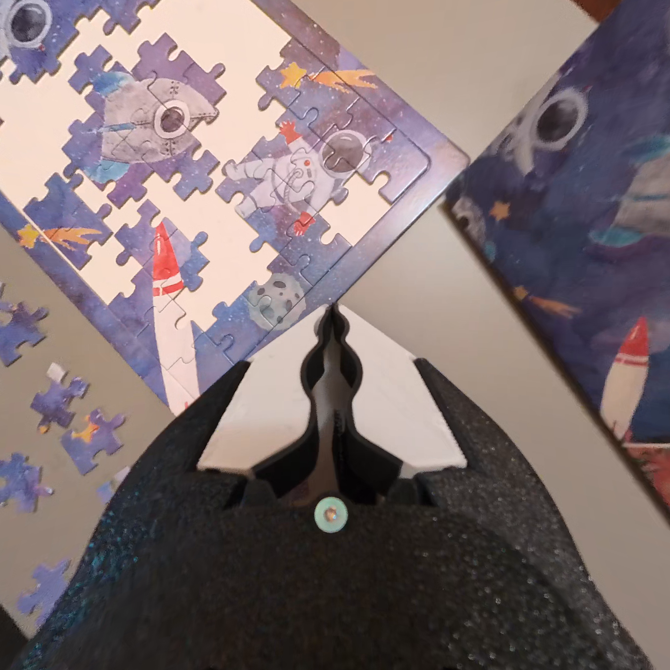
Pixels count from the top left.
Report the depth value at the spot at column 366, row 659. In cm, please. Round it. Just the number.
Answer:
4
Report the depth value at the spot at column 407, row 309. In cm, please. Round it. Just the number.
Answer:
15
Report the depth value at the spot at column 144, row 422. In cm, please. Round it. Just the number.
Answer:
16
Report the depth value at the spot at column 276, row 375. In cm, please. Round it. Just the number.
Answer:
9
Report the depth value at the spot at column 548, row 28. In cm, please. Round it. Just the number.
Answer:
15
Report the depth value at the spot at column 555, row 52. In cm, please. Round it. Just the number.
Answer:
15
